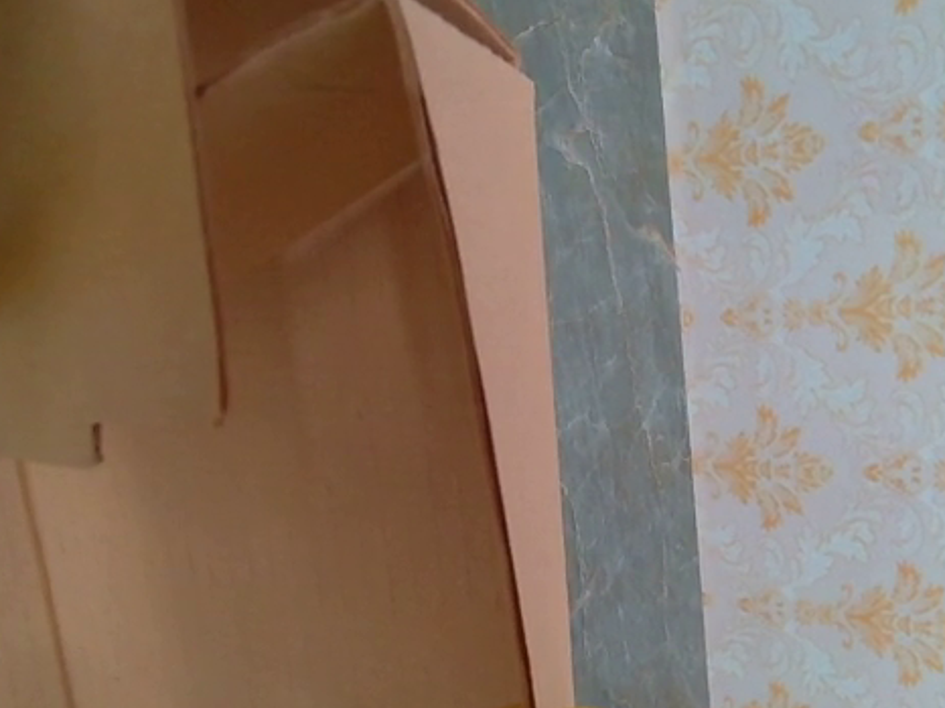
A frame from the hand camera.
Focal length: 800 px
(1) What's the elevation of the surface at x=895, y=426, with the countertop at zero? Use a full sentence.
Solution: Measured up from the countertop, the surface at x=895, y=426 is at 9.2 centimeters.
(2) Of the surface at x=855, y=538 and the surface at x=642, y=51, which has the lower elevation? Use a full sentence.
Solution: The one that's lower is the surface at x=642, y=51.
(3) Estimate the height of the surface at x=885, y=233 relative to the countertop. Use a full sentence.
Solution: Measured up from the countertop, the surface at x=885, y=233 is at 8.9 centimeters.
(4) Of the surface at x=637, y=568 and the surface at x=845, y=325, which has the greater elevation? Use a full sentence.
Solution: The one that's higher is the surface at x=845, y=325.
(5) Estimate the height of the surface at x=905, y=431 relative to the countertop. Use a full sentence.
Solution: The surface at x=905, y=431 is 9.6 centimeters above the countertop.
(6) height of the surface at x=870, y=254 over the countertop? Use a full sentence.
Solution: Measured up from the countertop, the surface at x=870, y=254 is at 8.3 centimeters.
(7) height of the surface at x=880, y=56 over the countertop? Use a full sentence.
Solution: The surface at x=880, y=56 is 8.8 centimeters above the countertop.
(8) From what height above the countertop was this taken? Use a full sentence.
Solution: The lens's height over the countertop is 15.9 centimeters.
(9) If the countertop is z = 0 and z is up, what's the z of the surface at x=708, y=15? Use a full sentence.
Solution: Measured up from the countertop, the surface at x=708, y=15 is at 1.9 centimeters.
